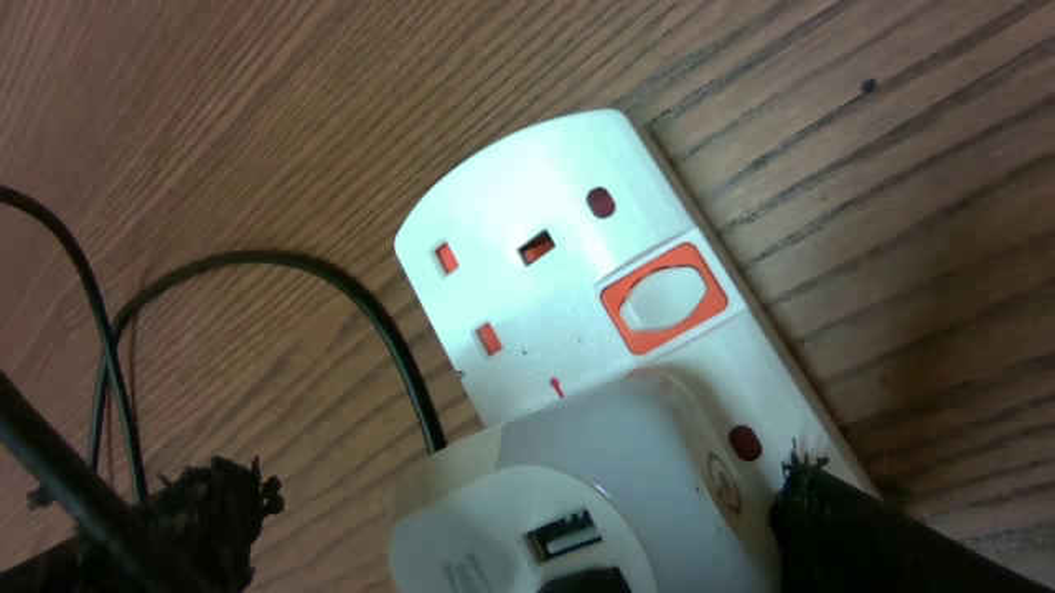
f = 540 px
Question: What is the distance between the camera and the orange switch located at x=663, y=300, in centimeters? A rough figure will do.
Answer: 11 cm

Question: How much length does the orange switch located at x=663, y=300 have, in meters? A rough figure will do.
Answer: 0.02 m

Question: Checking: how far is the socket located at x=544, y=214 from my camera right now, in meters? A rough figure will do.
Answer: 0.12 m

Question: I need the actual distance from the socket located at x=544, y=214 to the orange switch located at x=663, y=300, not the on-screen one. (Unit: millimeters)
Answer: 31 mm

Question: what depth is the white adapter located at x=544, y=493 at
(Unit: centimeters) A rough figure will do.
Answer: 8 cm

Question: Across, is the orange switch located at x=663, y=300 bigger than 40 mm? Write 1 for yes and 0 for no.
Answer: 0

